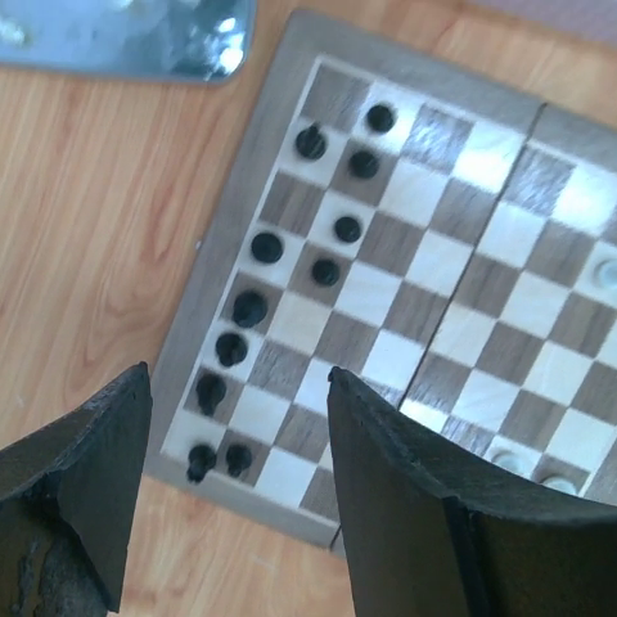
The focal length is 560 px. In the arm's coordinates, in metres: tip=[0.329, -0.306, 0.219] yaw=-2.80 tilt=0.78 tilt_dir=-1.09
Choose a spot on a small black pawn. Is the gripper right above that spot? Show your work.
Small black pawn: pixel (201, 455)
Going straight down, the gripper lands at: (280, 308)
Gap right in the image ≈ -0.045 m
Gap up in the image ≈ -0.091 m
Image right, in the arm's axes = (cos(yaw), sin(yaw)) = (cos(-2.80), sin(-2.80)) = (-0.942, -0.335)
Image up, in the arm's axes = (-sin(yaw), cos(yaw)) = (0.335, -0.942)
Move = gap right · image right + gap up · image up = -0.045 · (-0.942, -0.335) + (-0.091) · (0.335, -0.942) = (0.012, 0.101) m
Goal = tip + move = (0.329, -0.306) + (0.012, 0.101) = (0.341, -0.205) m
Length of the move = √(0.012² + 0.101²) = 0.102 m
Lined up (within 0.02 m)? 0.102 ≥ 0.02, so no
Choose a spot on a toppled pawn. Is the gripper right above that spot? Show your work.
Toppled pawn: pixel (239, 456)
Going straight down, the gripper lands at: (280, 308)
Gap right in the image ≈ -0.022 m
Gap up in the image ≈ -0.092 m
Image right, in the arm's axes = (cos(yaw), sin(yaw)) = (cos(-2.80), sin(-2.80)) = (-0.942, -0.335)
Image up, in the arm's axes = (-sin(yaw), cos(yaw)) = (0.335, -0.942)
Move = gap right · image right + gap up · image up = -0.022 · (-0.942, -0.335) + (-0.092) · (0.335, -0.942) = (-0.010, 0.094) m
Goal = tip + move = (0.329, -0.306) + (-0.010, 0.094) = (0.319, -0.212) m
Length of the move = √((-0.010)² + 0.094²) = 0.095 m
Lined up (within 0.02 m)? 0.095 ≥ 0.02, so no
